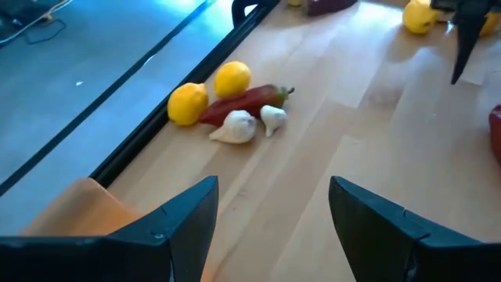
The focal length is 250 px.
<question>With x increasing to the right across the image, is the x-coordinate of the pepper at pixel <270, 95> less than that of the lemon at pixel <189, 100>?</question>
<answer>no</answer>
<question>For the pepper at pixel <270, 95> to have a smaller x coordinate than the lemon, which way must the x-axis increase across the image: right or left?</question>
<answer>left</answer>
